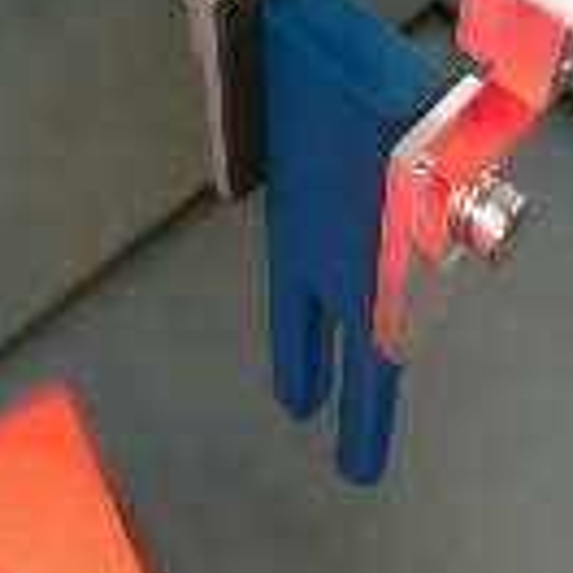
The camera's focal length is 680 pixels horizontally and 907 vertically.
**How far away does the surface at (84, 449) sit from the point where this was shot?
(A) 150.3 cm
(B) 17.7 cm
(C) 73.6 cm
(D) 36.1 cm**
B

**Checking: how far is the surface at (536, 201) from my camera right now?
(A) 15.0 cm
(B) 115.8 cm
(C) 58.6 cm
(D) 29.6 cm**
D

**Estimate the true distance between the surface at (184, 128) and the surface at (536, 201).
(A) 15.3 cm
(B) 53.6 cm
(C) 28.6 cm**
A

